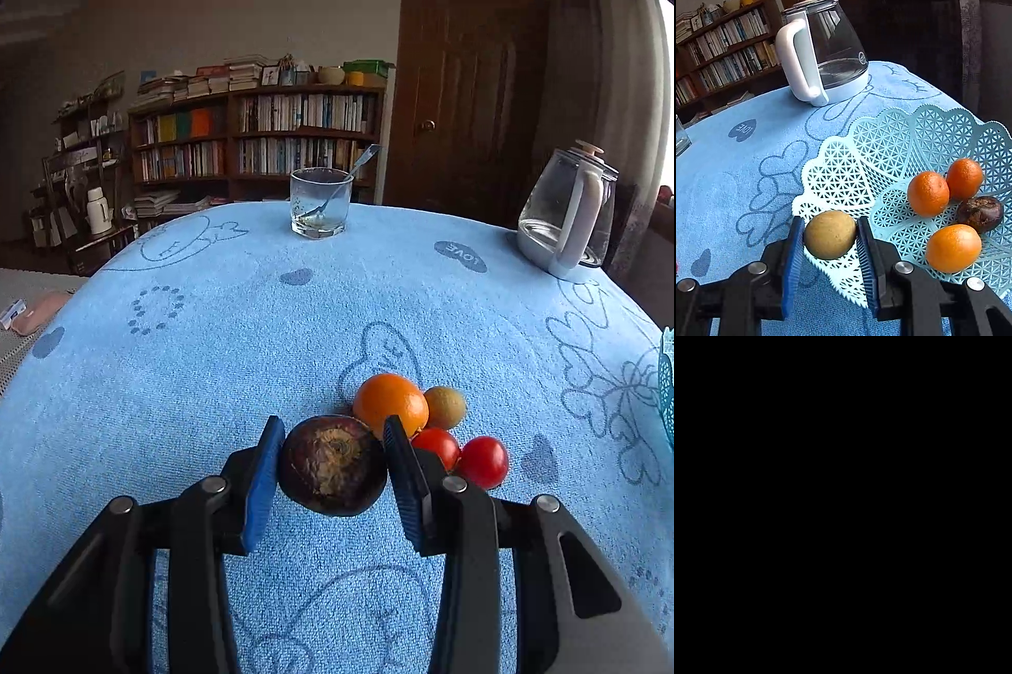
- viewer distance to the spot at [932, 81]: 116.5 cm.
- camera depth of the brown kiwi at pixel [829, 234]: 11.0 cm.
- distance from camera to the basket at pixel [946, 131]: 24.0 cm.
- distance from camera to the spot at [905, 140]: 25.6 cm.
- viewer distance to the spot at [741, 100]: 175.6 cm.
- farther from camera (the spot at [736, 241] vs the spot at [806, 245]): The spot at [736, 241].
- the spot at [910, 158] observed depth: 25.3 cm.
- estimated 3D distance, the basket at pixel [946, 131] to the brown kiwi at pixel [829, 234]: 19.0 cm.
